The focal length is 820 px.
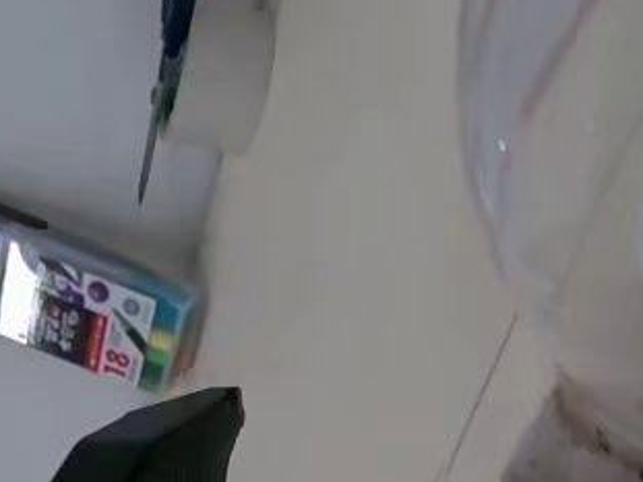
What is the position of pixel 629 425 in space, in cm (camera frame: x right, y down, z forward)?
(3.3, 2.0, 8.4)

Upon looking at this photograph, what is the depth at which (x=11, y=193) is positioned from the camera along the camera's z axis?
57.8 centimetres

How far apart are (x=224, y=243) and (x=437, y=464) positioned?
0.329 m

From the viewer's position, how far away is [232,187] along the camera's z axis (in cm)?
52.9

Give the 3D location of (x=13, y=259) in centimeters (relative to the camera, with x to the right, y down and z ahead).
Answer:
(-19.0, 1.3, 54.0)

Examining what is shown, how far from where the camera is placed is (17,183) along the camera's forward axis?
1.888ft

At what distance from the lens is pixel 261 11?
1.630 ft

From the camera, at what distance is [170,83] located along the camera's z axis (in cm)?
51.3

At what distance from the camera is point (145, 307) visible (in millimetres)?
518

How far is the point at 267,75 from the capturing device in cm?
48.0

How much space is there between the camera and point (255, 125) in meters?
0.487

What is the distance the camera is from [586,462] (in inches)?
3.42

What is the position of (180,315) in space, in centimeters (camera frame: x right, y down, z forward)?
(-8.5, 4.7, 51.8)
